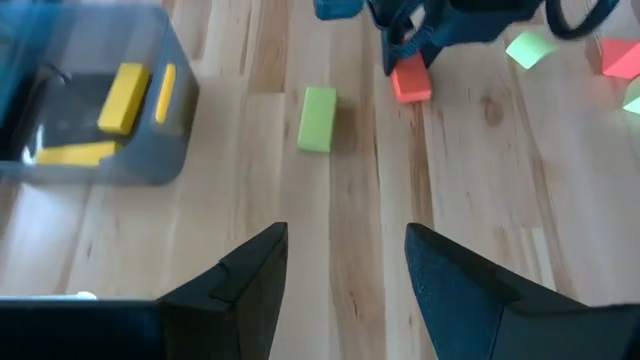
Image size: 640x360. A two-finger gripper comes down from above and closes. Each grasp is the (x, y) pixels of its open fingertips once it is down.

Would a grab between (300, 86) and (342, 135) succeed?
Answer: No

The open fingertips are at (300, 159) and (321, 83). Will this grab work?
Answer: Yes

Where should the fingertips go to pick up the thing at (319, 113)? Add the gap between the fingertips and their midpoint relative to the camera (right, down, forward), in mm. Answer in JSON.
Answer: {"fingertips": [[292, 118], [346, 123]], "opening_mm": 51, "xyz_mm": [-3, -58, 301]}

